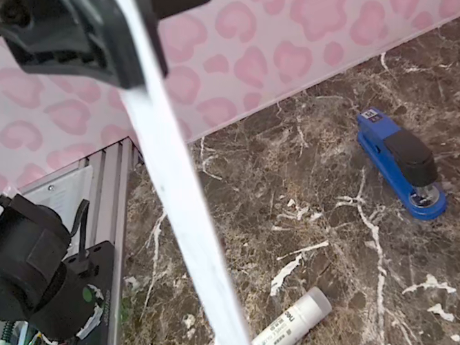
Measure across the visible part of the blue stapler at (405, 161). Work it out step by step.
Actual size: about 13.8 cm
Opposite edges: (367, 109), (442, 212)
Apparent size = sqrt((442 - 367)^2 + (212 - 109)^2) = 127 px
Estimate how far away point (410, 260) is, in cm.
42.4
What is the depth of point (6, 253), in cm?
40.1
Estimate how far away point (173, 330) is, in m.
0.465
